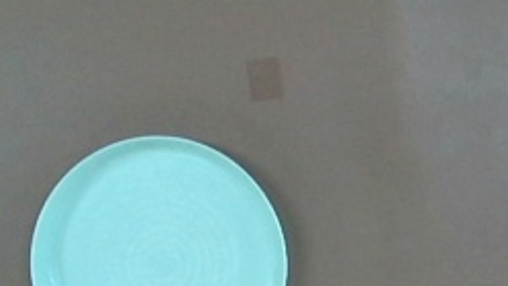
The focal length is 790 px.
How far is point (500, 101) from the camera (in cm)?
57.0
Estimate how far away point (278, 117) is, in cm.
57.4
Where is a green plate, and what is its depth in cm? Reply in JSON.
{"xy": [158, 264], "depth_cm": 58.1}
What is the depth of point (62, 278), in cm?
58.2
